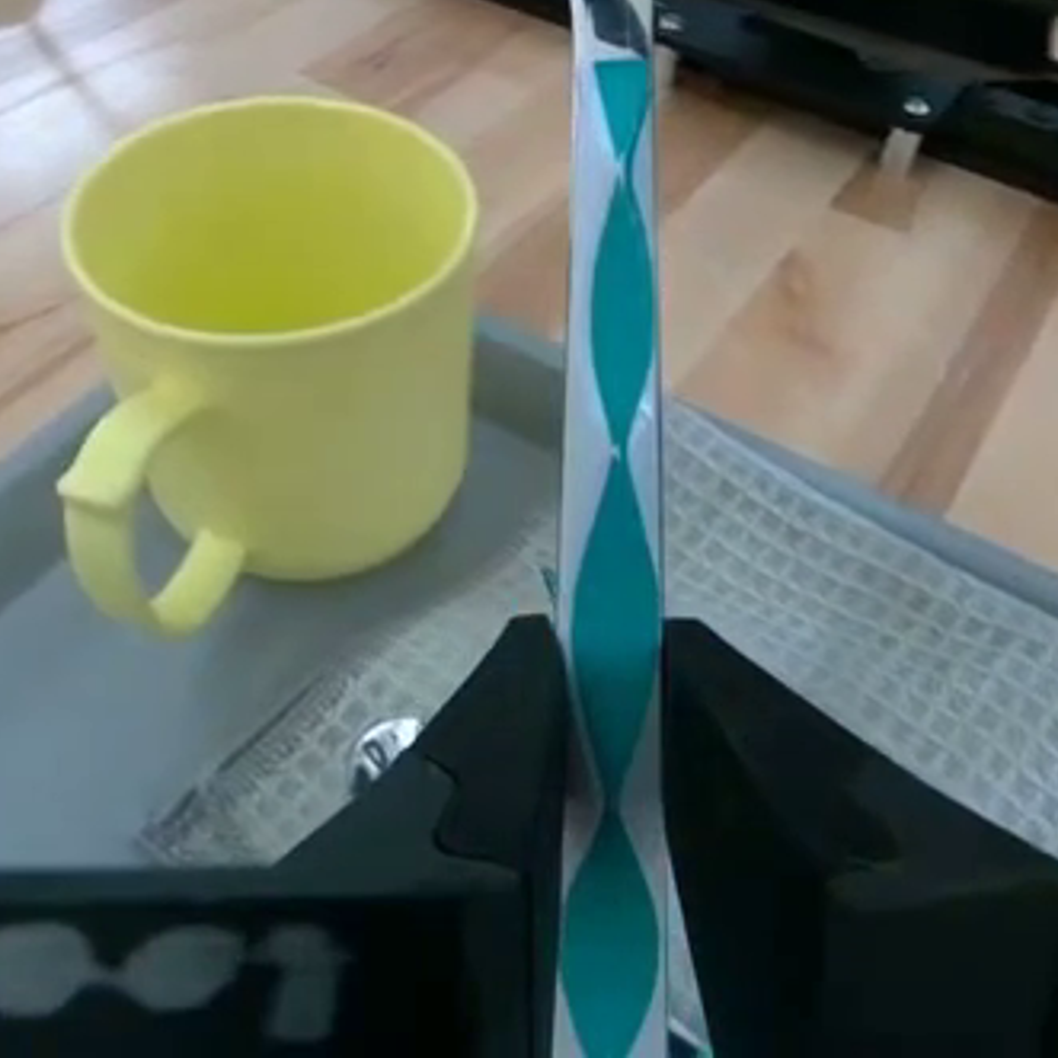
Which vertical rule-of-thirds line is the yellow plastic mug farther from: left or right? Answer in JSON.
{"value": "right"}
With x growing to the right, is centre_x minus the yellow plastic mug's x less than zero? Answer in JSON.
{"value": "no"}
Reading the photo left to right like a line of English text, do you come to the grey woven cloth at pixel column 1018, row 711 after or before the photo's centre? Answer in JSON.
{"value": "after"}
